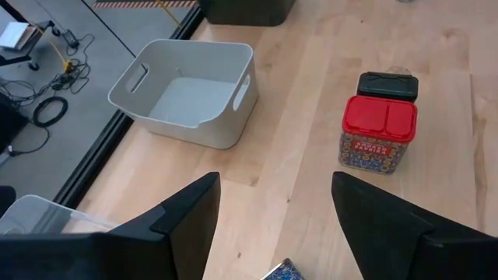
Question: how far forward along the gripper's axis is the red-lidded boxy spice tin at 379,120 relative to the finger tips
A) 24.6 cm
B) 43.3 cm
C) 14.0 cm
D) 8.0 cm
Answer: C) 14.0 cm

Question: Tell me whether the red-lidded boxy spice tin at 379,120 is left or right of the end effector.
A) right
B) left
Answer: A) right

